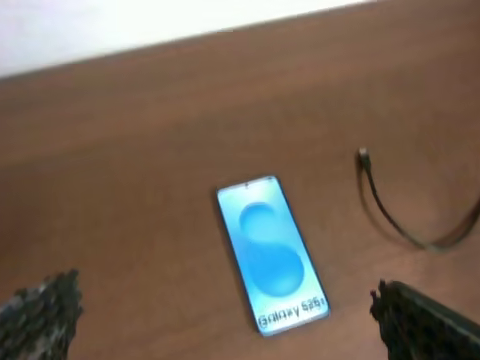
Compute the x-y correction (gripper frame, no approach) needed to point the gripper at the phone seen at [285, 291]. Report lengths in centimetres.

Move 5.2cm right and 16.9cm down.

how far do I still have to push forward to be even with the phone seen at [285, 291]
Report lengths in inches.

6.7in from the fingertips.

